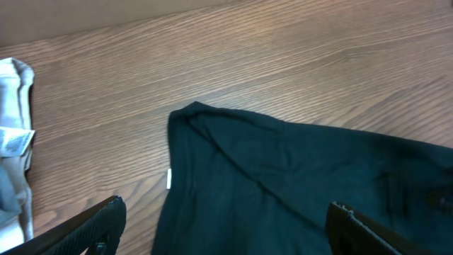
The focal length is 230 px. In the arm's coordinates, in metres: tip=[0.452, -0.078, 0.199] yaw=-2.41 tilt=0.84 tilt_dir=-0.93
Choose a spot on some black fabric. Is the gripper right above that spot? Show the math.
Black fabric: pixel (263, 168)
Where the gripper would land: (208, 215)
Offset right in the image ≈ 0.073 m
Offset up in the image ≈ 0.060 m
Image right, in the arm's axes = (cos(yaw), sin(yaw)) = (cos(-2.41), sin(-2.41)) = (-0.744, -0.668)
Image up, in the arm's axes = (-sin(yaw), cos(yaw)) = (0.668, -0.744)
Move = offset right × image right + offset up × image up = 0.073 × (-0.744, -0.668) + 0.060 × (0.668, -0.744) = (-0.014, -0.093) m
Target = tip + move = (0.452, -0.078) + (-0.014, -0.093) = (0.438, -0.171) m
Length of the move = √((-0.014)² + (-0.093)²) = 0.094 m
Lined up (within 0.02 m)? 0.094 ≥ 0.02, so no
